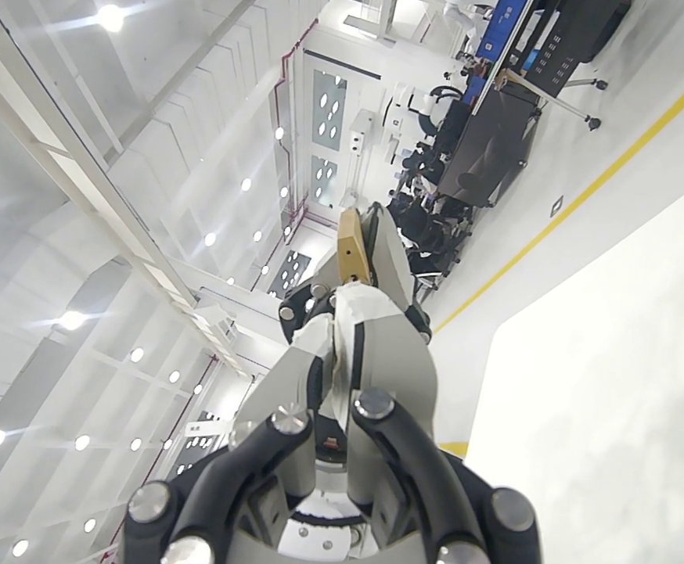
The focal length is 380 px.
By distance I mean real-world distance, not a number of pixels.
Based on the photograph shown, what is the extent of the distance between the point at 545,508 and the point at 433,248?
476.6cm

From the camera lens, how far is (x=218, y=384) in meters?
7.287

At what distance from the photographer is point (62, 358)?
394.6 cm

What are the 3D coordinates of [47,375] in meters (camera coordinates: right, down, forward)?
(-3.310, 1.028, 3.835)

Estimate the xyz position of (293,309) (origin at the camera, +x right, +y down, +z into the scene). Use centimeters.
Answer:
(-3.1, 1.7, 25.6)

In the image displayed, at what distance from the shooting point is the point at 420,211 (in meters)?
5.000

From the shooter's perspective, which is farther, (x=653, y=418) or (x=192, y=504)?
(x=653, y=418)

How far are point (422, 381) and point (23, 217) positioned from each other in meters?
4.579

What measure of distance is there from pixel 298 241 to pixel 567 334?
767.8 centimetres

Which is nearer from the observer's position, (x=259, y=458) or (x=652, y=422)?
(x=259, y=458)

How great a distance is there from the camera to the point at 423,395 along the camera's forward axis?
11.1 centimetres

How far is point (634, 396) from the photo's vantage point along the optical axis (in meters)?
0.342

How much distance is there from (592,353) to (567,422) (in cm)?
8.2

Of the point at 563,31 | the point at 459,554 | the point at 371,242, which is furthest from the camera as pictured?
the point at 563,31

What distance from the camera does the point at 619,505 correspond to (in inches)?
11.89

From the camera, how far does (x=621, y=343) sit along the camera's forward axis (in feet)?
1.279

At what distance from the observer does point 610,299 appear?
439 mm

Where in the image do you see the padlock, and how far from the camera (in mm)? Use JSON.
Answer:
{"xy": [348, 250], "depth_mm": 244}
